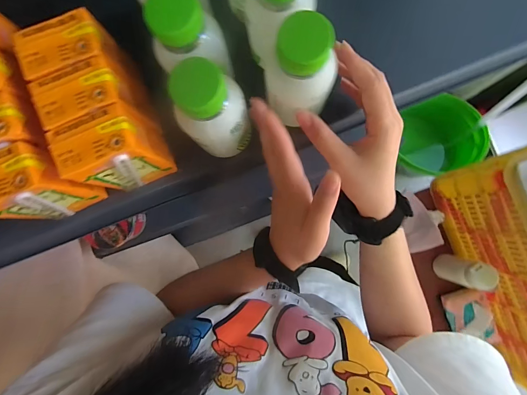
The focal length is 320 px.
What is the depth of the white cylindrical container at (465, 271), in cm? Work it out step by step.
Opposite edges: (432, 263), (499, 282)
Actual span: about 17.5 cm
Span in the image = sqrt((499 - 432)^2 + (282 - 263)^2) = 70 px
Depth = focal length * actual span / span in the image = 320 * 17.5 / 70 = 80.0 cm
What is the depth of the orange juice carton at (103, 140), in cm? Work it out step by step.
Opposite edges: (58, 173), (161, 130)
Actual span: about 10.4 cm
Span in the image = sqrt((161 - 58)^2 + (173 - 130)^2) = 112 px
Depth = focal length * actual span / span in the image = 320 * 10.4 / 112 = 29.7 cm
